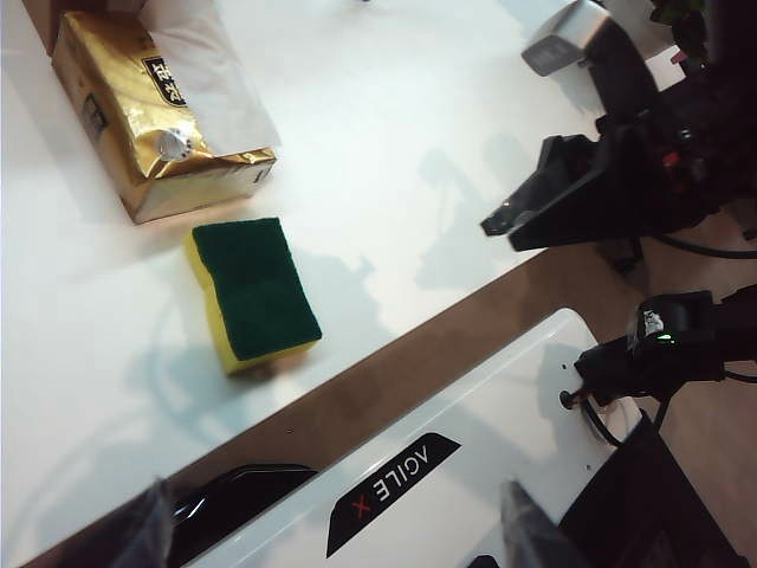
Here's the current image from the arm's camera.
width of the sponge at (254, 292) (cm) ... 7.0
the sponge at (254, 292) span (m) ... 0.104
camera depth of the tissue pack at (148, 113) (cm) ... 35.8
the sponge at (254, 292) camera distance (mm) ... 390
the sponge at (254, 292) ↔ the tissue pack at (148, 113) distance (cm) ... 13.9
